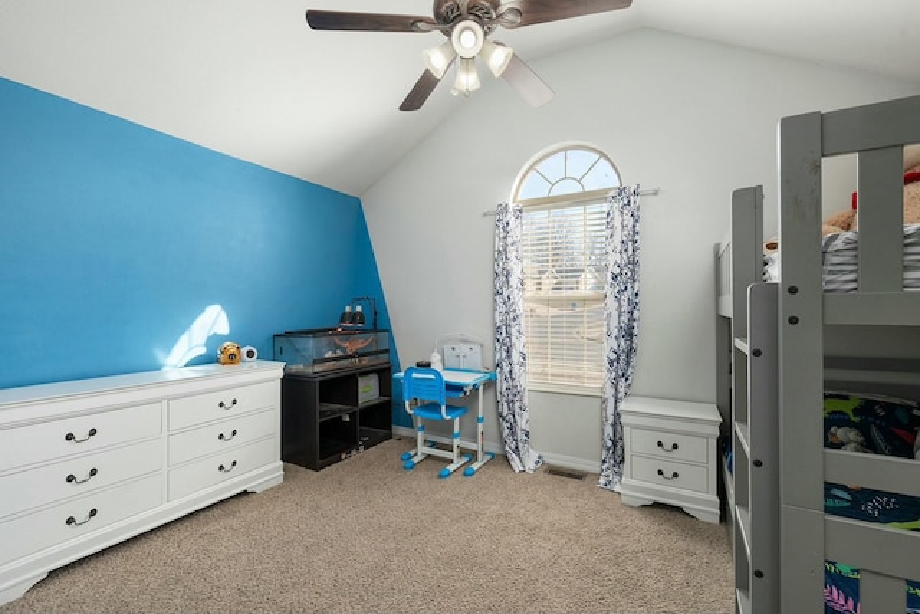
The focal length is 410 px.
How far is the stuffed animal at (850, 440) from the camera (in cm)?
152.9
